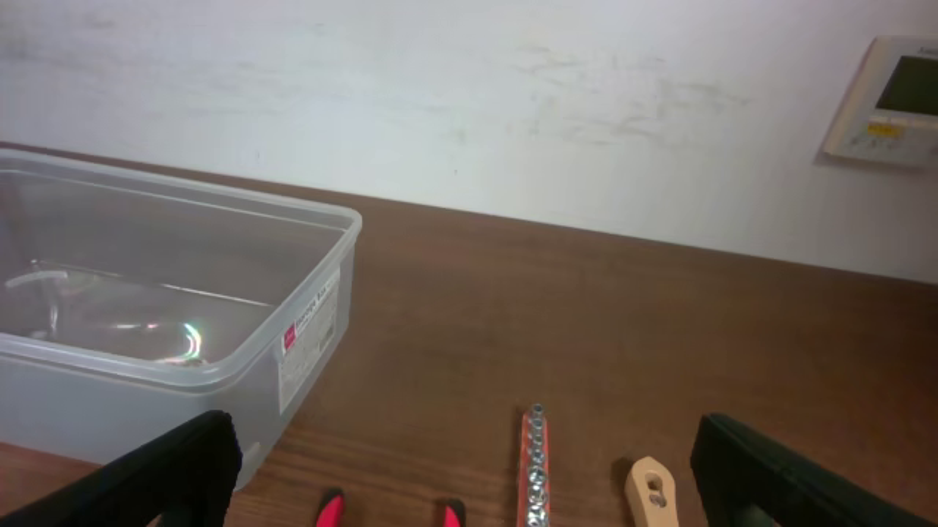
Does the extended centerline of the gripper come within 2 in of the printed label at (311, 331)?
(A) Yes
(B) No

B

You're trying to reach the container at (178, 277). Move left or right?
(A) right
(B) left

B

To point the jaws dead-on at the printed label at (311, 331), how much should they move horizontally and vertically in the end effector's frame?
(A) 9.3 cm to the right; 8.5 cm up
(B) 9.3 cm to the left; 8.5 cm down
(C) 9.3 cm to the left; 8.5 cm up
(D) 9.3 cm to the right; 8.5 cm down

B

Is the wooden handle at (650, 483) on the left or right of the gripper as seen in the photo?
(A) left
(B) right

B

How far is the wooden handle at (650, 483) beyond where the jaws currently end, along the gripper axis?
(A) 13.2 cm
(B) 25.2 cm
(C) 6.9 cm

A

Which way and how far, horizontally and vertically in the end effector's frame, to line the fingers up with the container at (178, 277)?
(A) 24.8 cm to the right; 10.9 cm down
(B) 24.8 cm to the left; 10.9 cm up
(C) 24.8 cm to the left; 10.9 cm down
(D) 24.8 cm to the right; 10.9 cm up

C

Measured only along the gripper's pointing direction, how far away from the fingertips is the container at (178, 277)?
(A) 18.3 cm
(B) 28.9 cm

B

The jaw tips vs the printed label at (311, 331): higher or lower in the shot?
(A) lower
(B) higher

A

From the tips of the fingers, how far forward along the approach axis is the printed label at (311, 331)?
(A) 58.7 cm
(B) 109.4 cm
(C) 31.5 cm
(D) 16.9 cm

D

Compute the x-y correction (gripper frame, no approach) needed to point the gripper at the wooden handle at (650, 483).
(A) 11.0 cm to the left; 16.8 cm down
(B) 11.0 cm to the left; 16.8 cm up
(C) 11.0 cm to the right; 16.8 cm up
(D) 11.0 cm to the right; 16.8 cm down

D

